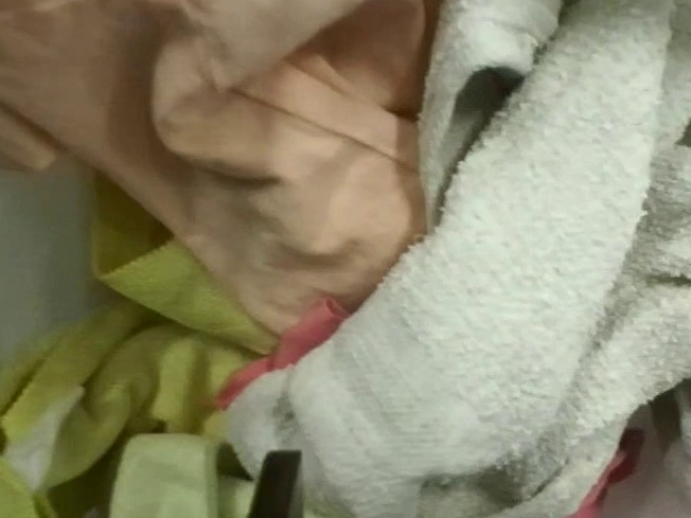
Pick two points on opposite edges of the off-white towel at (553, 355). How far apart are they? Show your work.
Actual size ≈ 13.1 cm
Endpoints: (532, 69), (565, 514)
Size in the image = √((565 − 532)² + (514 − 69)²) = 446 px
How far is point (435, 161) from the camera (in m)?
0.221
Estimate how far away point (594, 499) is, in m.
0.303
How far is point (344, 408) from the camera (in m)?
0.225
